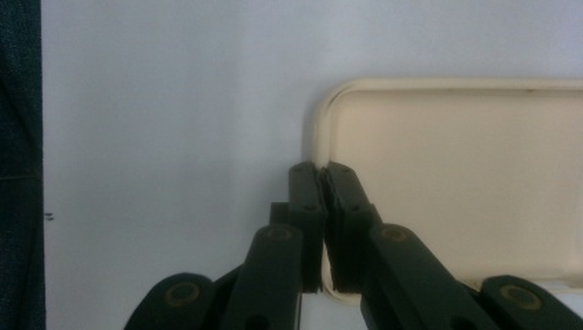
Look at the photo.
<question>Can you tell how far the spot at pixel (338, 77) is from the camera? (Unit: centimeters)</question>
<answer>10.7 centimeters</answer>
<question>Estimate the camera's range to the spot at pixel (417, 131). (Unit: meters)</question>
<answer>0.113 meters</answer>
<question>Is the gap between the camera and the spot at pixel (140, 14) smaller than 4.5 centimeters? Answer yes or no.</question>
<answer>no</answer>
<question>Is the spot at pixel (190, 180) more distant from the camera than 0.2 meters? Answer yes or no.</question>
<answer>no</answer>
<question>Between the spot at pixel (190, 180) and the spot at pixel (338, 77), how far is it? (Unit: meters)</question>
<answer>0.065 meters</answer>
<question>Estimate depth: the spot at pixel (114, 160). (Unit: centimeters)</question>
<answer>10.5 centimeters</answer>
